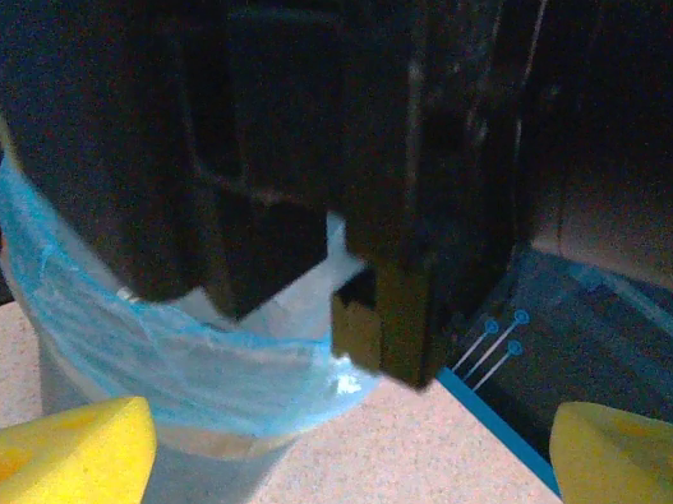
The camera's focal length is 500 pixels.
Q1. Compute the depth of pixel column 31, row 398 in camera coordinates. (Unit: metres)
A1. Roughly 0.443 m.

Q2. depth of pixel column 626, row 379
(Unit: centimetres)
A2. I'd estimate 53.5 cm.

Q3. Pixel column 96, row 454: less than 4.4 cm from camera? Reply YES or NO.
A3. NO

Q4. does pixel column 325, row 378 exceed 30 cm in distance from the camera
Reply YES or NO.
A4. NO

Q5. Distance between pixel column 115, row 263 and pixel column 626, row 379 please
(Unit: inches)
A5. They're about 23.5 in apart.

